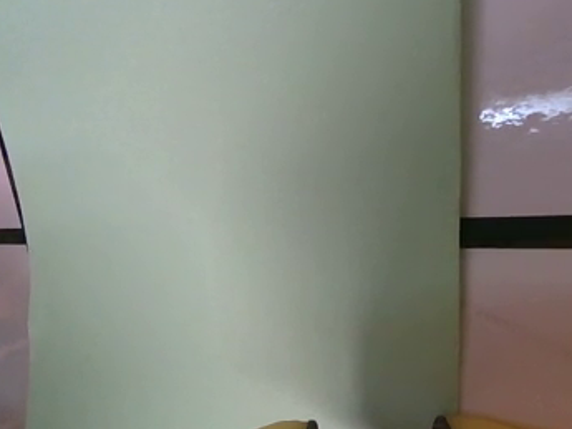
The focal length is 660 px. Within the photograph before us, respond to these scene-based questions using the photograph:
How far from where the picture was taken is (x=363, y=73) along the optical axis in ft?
0.28

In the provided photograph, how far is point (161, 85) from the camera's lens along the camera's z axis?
0.11 meters

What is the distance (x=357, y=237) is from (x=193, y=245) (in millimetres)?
37

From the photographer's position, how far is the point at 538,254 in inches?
2.96

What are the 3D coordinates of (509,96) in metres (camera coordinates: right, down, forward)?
(0.026, -0.014, 0.073)

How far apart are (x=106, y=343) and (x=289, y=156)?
7.3 cm

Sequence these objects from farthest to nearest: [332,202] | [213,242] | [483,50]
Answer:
[213,242] > [332,202] > [483,50]

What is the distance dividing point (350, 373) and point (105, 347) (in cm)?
6.9

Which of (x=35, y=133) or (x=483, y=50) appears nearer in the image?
(x=483, y=50)

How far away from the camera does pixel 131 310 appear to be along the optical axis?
0.452 feet

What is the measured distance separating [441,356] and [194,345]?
54 mm

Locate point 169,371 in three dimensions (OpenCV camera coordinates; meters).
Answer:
(-0.023, 0.031, 0.134)

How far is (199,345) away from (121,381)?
3.3 cm

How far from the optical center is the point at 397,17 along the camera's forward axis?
3.15 inches

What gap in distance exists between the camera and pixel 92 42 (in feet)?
0.41

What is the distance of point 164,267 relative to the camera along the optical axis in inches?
4.98

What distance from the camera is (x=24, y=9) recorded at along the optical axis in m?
0.14

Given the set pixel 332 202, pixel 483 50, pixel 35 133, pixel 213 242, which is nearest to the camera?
pixel 483 50

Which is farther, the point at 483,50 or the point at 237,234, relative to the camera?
the point at 237,234

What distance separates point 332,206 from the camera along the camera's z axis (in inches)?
3.73

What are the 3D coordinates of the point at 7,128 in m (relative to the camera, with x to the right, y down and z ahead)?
(-0.061, -0.019, 0.153)

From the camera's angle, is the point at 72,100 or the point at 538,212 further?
the point at 72,100
